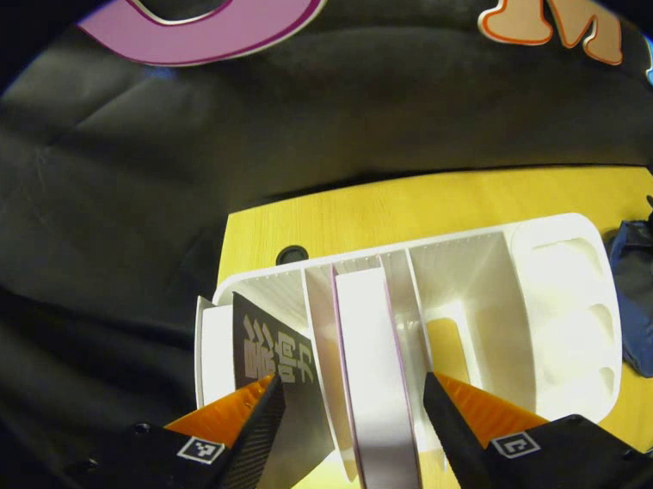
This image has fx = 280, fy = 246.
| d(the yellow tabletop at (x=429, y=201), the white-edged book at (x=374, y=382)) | 37 centimeters |
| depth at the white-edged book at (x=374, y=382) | 12 centimeters |
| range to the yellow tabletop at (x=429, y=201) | 43 centimeters |
